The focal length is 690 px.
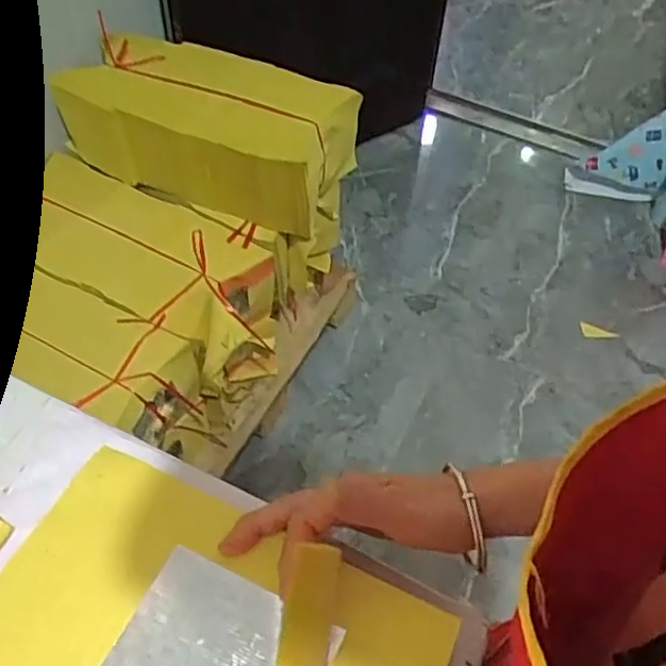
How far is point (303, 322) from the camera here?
1476mm

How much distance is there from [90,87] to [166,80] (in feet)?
0.411

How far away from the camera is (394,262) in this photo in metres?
1.847

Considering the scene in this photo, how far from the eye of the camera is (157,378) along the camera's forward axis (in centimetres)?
103.7

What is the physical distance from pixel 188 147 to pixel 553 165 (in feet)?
4.397

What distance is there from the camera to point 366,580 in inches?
14.59

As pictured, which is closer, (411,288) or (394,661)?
(394,661)

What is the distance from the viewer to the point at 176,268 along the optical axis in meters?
1.155

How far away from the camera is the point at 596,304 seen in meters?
1.783

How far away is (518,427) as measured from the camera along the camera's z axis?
1.512 metres

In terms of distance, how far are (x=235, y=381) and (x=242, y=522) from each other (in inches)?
40.02

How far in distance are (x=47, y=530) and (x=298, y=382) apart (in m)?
1.127

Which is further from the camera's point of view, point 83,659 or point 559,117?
point 559,117

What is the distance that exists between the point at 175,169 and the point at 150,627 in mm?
983

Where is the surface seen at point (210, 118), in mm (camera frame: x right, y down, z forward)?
(-203, -354, 1135)

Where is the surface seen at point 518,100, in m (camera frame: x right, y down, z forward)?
(0.639, -0.800, 2.365)

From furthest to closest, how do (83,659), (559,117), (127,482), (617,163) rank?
(559,117) > (617,163) > (127,482) > (83,659)

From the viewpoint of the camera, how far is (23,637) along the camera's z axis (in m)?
0.344

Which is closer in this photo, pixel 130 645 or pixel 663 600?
pixel 663 600

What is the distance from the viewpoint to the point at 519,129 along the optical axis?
7.179ft

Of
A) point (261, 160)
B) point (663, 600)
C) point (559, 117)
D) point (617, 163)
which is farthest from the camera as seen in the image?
point (559, 117)

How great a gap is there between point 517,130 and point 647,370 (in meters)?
0.922

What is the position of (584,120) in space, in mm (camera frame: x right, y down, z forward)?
(845, -713, 2308)
